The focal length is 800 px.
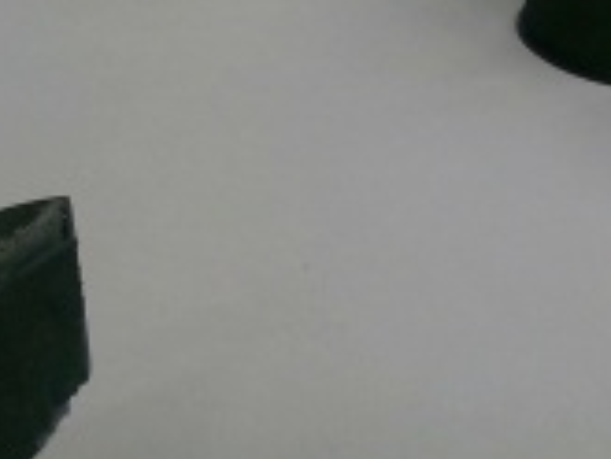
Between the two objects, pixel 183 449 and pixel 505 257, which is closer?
pixel 183 449

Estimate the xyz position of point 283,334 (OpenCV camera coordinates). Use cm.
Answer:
(-0.5, 2.5, 20.0)

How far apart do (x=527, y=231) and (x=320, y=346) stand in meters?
0.078

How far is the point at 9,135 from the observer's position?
25.7 cm

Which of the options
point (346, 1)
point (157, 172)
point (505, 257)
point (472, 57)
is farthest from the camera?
point (346, 1)

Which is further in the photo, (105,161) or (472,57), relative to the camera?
(472,57)

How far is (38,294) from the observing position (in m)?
0.079

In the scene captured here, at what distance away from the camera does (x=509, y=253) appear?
8.93 inches

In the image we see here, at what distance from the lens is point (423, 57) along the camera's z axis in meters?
0.313

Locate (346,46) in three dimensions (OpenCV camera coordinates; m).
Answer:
(0.017, -0.073, 0.315)

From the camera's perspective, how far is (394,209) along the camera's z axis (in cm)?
23.9

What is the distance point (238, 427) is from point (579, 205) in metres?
0.131

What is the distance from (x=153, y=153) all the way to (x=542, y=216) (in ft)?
0.398

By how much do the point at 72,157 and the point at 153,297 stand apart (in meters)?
0.066

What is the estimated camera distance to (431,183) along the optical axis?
0.251 m

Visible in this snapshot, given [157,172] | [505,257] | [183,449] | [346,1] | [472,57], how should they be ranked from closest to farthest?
[183,449] < [505,257] < [157,172] < [472,57] < [346,1]

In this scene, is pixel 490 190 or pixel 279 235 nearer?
pixel 279 235

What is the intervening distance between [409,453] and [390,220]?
0.078 metres

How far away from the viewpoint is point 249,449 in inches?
6.89

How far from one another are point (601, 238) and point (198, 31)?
174 mm

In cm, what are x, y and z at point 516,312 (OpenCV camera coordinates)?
(5.6, 2.2, 20.9)

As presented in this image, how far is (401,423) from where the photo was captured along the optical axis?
0.594 ft

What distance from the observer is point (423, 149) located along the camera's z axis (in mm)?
263
